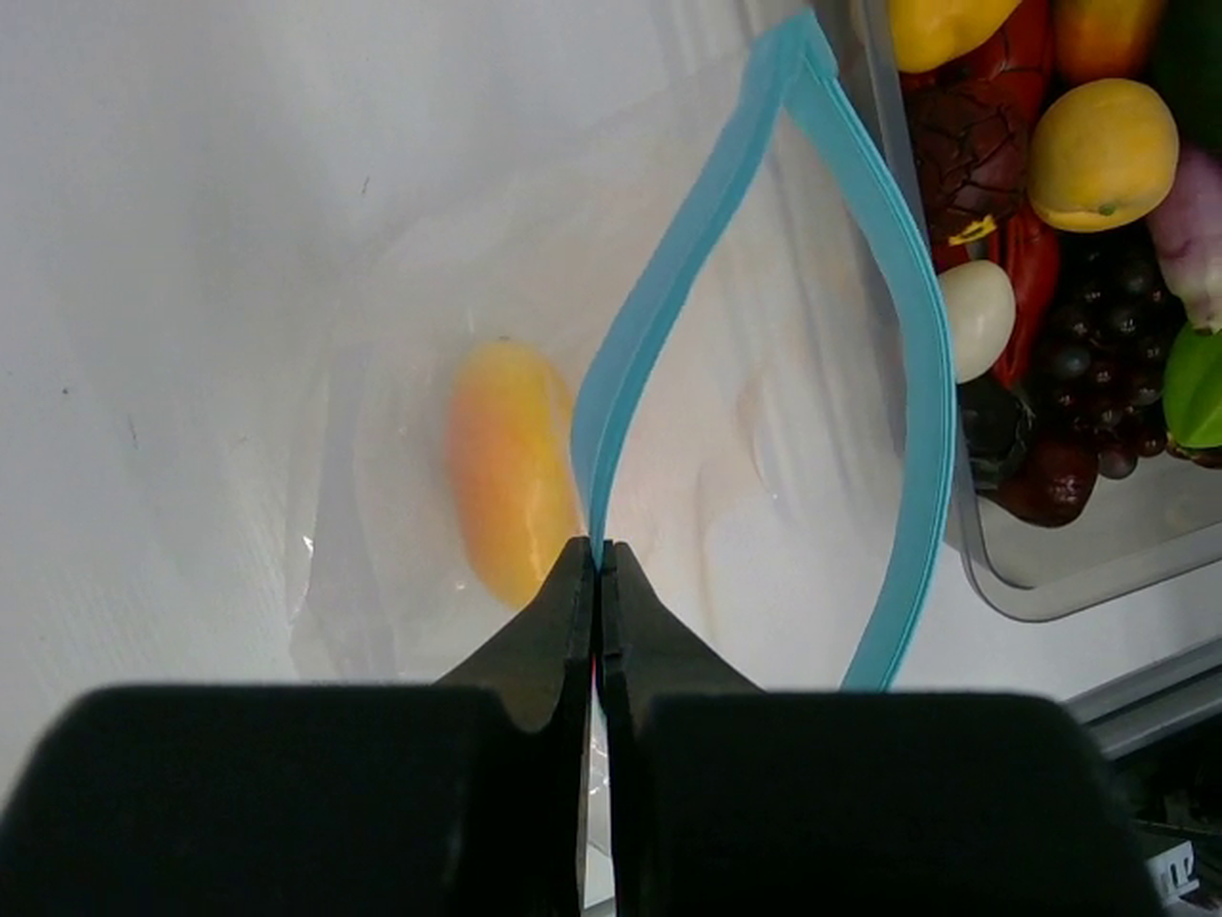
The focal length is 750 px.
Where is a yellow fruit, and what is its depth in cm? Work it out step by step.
Pixel: (1104, 144)
Edge pixels: (1102, 81), (1102, 230)
Size in the image = 230 - 81 = 149 px
Actual size ≈ 6.4 cm
Depth = focal length * actual size / size in the image = 750 * 6.4 / 149 = 32.2 cm
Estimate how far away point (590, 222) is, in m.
0.367
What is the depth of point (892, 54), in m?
0.298
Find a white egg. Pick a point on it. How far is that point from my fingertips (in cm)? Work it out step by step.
Where the fingertips would meet: pixel (604, 562), depth ≈ 14.9 cm
White egg: pixel (978, 291), depth ≈ 33.5 cm
Forward = object depth - fingertip depth = 33.5 - 14.9 = 18.6 cm
Right of the fingertips ≈ 16.7 cm
Down from the fingertips ≈ -9.8 cm
Straight-line distance = sqrt(forward^2 + right^2 + down^2) = sqrt(18.6^2 + 16.7^2 + (-9.8)^2) = 26.8 cm
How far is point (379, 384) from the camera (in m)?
0.355
